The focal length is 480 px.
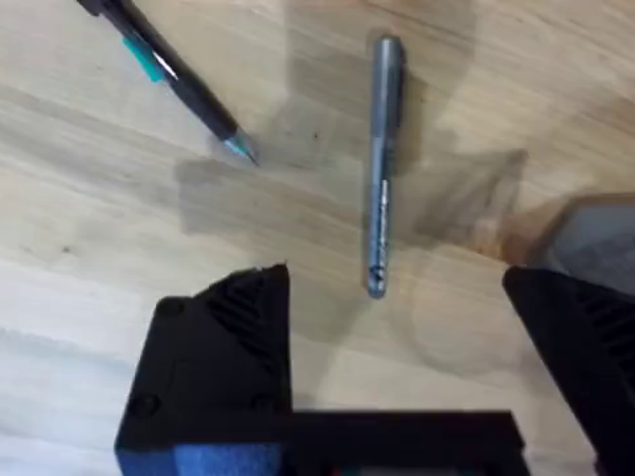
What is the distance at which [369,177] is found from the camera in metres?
0.257

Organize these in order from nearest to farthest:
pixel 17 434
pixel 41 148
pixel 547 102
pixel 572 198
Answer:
pixel 41 148 → pixel 547 102 → pixel 572 198 → pixel 17 434

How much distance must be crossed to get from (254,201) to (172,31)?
0.293 ft

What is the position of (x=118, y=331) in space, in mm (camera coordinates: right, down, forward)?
(-118, 55, 280)

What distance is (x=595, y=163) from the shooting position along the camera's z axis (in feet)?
0.900

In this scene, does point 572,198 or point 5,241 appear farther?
point 572,198

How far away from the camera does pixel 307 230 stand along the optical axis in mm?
267

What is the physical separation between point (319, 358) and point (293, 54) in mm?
188

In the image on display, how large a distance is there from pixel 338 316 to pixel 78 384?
0.168 meters

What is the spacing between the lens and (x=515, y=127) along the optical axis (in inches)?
10.11

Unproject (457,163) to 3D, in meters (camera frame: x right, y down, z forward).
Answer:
(0.074, -0.040, 0.261)

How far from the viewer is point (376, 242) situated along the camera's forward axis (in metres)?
0.269

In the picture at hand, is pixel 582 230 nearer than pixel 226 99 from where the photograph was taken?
No

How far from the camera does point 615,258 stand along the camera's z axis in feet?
0.839

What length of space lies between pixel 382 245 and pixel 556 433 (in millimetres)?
244

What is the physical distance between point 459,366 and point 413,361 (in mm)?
35

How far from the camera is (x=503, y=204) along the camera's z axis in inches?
10.94

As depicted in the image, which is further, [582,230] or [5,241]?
[582,230]

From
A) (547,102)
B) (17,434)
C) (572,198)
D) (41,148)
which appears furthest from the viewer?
(17,434)

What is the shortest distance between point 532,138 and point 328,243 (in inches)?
4.76

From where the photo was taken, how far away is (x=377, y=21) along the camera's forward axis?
0.221m

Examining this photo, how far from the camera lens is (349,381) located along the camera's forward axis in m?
0.329

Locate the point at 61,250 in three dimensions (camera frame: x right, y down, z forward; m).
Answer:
(-0.136, 0.007, 0.249)
